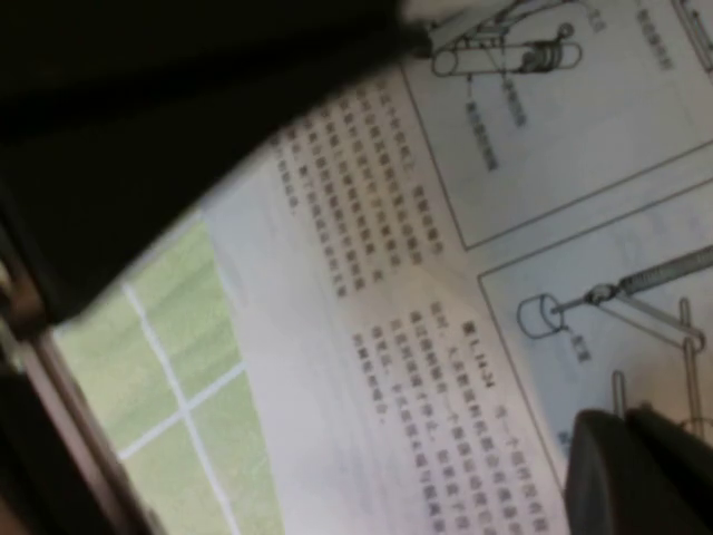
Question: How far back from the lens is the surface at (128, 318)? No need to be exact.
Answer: ~21 centimetres

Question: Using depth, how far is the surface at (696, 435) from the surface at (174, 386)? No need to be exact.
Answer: ~14 centimetres

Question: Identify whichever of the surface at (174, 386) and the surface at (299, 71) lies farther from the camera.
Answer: the surface at (174, 386)

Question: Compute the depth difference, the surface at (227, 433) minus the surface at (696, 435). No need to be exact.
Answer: ~7 centimetres

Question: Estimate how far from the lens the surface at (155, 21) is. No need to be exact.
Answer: ~9 centimetres

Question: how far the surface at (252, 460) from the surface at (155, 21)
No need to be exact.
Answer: ~13 centimetres

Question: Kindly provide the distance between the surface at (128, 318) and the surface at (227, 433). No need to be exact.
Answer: ~5 centimetres

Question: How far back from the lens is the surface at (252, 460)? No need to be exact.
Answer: ~18 centimetres

